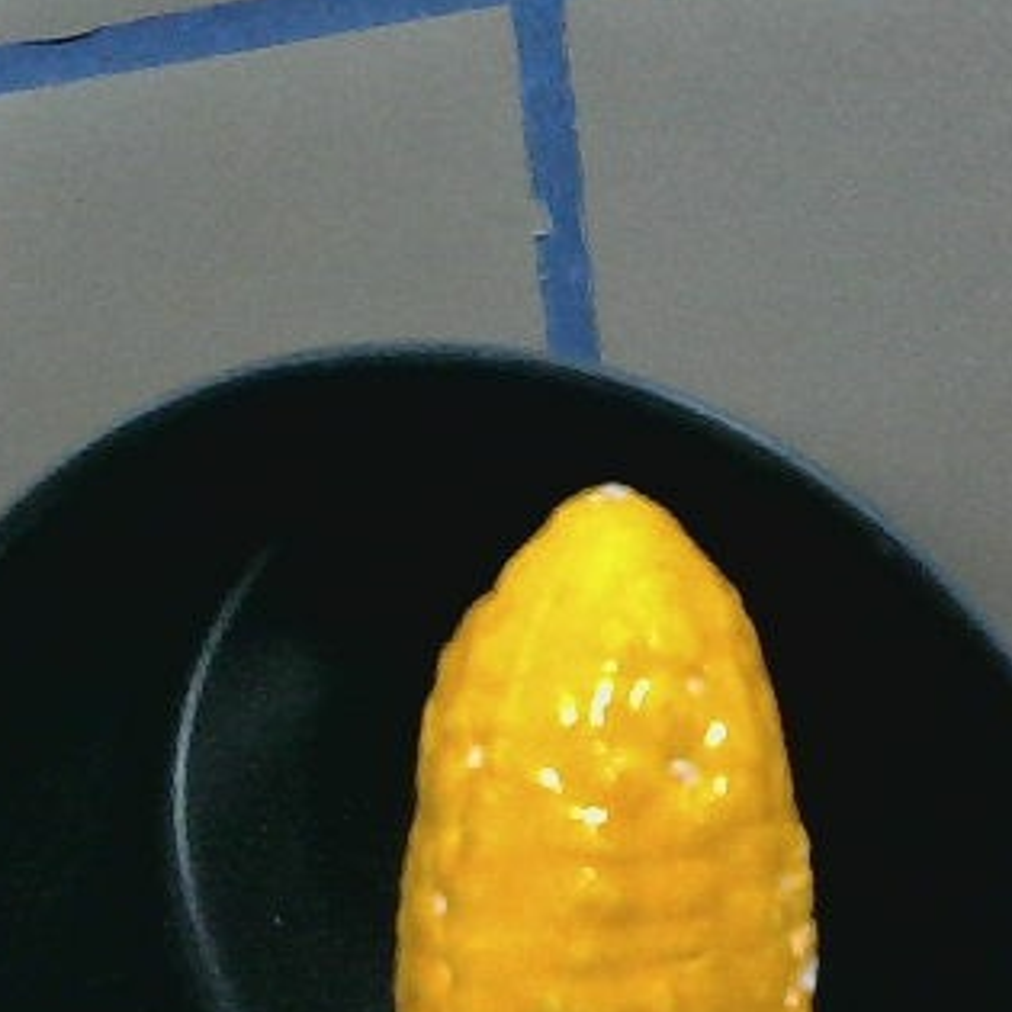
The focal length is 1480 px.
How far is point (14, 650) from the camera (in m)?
0.232
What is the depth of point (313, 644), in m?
0.280
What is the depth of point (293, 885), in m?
0.279
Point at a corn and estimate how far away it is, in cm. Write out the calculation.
Position in the image: (608, 846)
Opposite edges: (412, 819), (801, 819)
Size in the image = 801 - 412 = 389 px
Real size ≈ 4.5 cm
Distance = focal length × real size / size in the image = 1480 × 4.5 / 389 = 17.1 cm
